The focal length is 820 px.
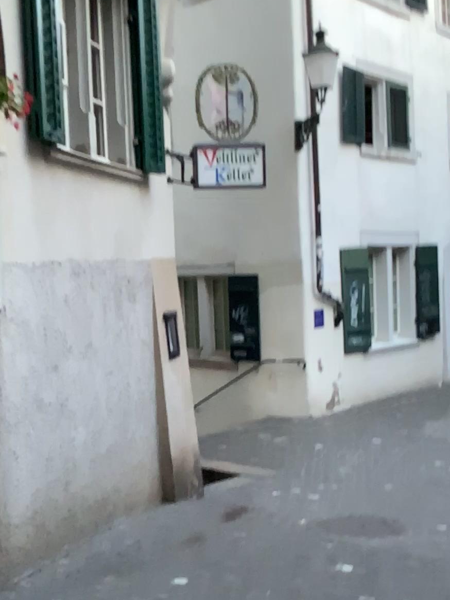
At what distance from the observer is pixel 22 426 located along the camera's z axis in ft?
15.7

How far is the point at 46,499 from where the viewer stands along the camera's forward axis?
16.1 feet

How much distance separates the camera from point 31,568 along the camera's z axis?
185 inches

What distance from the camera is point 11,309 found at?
474 cm
